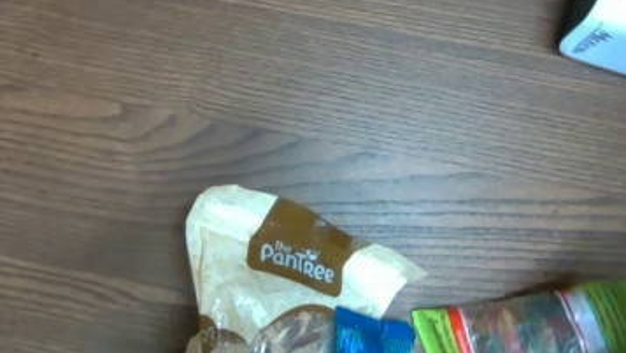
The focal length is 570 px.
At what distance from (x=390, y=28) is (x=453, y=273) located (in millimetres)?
185

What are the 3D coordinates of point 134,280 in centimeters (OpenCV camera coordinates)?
(-12.8, 7.4, 39.8)

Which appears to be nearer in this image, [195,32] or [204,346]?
[204,346]

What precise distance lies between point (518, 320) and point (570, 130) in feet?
0.481

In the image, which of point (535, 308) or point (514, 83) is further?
point (514, 83)

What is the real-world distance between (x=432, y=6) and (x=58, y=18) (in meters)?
0.277

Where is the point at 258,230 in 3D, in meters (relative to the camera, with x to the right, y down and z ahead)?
(-0.036, 0.036, 0.370)

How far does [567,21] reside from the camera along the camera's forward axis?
0.439 m

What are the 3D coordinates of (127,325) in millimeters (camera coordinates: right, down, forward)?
(-132, 106, 395)

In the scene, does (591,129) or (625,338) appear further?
(591,129)

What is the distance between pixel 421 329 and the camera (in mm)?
407

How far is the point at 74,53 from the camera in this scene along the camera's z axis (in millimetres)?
410

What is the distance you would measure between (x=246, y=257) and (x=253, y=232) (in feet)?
0.055

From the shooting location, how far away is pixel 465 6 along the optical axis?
43.6 cm

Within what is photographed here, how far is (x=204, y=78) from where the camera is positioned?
1.364ft

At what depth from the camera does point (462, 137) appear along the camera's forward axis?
426 mm

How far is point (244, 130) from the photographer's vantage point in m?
0.414

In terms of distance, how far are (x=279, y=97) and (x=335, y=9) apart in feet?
0.257

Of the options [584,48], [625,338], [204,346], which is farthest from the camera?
[584,48]

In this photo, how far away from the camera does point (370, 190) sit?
41.7 centimetres

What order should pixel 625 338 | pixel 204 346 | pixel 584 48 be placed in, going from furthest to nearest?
1. pixel 584 48
2. pixel 625 338
3. pixel 204 346

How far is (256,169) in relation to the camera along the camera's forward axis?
1.353ft

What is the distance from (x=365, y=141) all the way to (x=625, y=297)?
209 mm
